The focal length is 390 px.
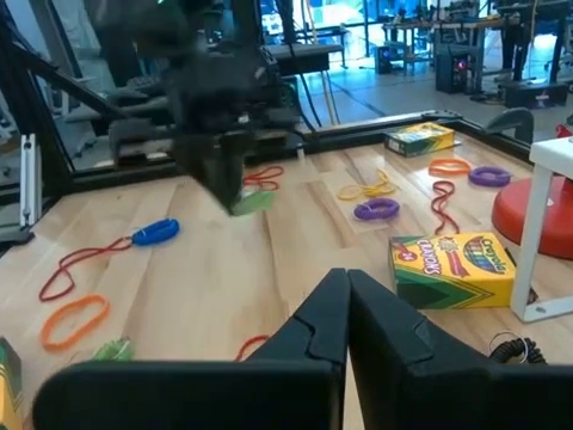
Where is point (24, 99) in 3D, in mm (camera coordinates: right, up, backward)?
(-401, 177, -624)

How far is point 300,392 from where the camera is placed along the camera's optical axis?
35 mm

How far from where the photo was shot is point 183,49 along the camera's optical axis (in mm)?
353

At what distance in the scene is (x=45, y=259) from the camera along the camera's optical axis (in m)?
0.483

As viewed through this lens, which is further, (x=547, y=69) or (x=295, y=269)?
(x=547, y=69)

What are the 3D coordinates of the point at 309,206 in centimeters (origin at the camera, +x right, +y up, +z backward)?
(3.2, 1.2, -51.1)

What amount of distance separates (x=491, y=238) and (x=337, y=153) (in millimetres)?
390

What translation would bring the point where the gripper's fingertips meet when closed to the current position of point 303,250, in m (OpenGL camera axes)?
(0.000, -0.019, -0.307)

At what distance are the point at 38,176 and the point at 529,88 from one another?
13.309 ft

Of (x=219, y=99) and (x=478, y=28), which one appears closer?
(x=219, y=99)

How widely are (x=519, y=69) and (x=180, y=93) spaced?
170.71 inches

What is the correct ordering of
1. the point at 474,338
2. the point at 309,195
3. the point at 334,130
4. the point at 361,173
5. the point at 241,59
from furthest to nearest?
the point at 334,130 → the point at 361,173 → the point at 309,195 → the point at 241,59 → the point at 474,338

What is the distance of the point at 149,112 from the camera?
1.055m

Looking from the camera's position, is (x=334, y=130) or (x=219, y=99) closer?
(x=219, y=99)

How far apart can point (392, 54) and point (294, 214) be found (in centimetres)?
474.0

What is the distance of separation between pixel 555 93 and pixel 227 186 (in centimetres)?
419.6

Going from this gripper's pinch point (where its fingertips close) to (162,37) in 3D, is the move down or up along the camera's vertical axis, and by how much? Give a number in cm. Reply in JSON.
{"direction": "up", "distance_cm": 17.4}

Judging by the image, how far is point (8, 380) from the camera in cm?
28.1

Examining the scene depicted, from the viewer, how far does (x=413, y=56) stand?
14.966 feet

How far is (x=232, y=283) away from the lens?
381 millimetres

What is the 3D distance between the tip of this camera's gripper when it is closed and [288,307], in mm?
237

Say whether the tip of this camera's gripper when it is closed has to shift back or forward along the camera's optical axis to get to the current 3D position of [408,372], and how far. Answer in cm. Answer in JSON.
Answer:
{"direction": "back", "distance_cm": 5.2}

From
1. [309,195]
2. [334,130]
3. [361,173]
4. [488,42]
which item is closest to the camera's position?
[309,195]

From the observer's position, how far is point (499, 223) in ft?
1.282

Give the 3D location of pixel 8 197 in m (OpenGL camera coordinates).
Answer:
(-0.467, 0.029, -0.688)

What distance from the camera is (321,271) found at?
376 mm

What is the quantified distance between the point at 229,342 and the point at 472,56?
451.0 cm
